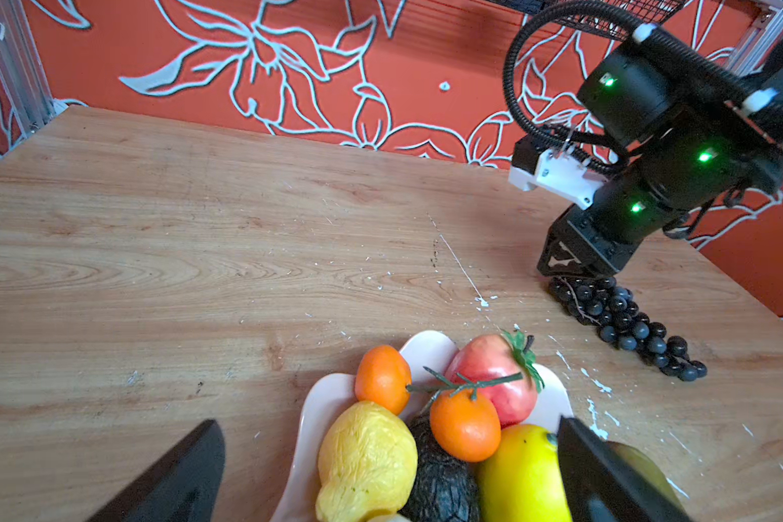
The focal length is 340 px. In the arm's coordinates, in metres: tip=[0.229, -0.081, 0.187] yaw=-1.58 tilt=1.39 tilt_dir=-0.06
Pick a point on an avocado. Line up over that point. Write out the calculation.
Avocado: at (443, 491)
Spot straight below the gripper: below the picture
Error right in the picture ≈ 0.064 m
Error up in the picture ≈ 0.031 m
Picture right, in the arm's axes = (cos(yaw), sin(yaw)) = (cos(-1.58), sin(-1.58)) = (-0.009, -1.000)
Picture up, in the arm's axes = (-sin(yaw), cos(yaw)) = (1.000, -0.009)
Move = error right × picture right + error up × picture up = 0.064 × (-0.009, -1.000) + 0.031 × (1.000, -0.009) = (0.030, -0.064) m
Target = tip + move = (0.229, -0.081) + (0.030, -0.064) = (0.259, -0.145) m
Length of the move = √(0.030² + (-0.064)²) = 0.071 m
Already lined up (within 0.02 m)? 0.071 ≥ 0.02, so no
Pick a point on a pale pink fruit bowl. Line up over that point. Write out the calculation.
Pale pink fruit bowl: at (425, 344)
Spot straight below the gripper: below the picture
Error right in the picture ≈ 0.062 m
Error up in the picture ≈ 0.125 m
Picture right, in the arm's axes = (cos(yaw), sin(yaw)) = (cos(-1.58), sin(-1.58)) = (-0.009, -1.000)
Picture up, in the arm's axes = (-sin(yaw), cos(yaw)) = (1.000, -0.009)
Move = error right × picture right + error up × picture up = 0.062 × (-0.009, -1.000) + 0.125 × (1.000, -0.009) = (0.124, -0.063) m
Target = tip + move = (0.229, -0.081) + (0.124, -0.063) = (0.353, -0.144) m
Length of the move = √(0.124² + (-0.063)²) = 0.139 m
Already lined up (within 0.02 m)? 0.139 ≥ 0.02, so no
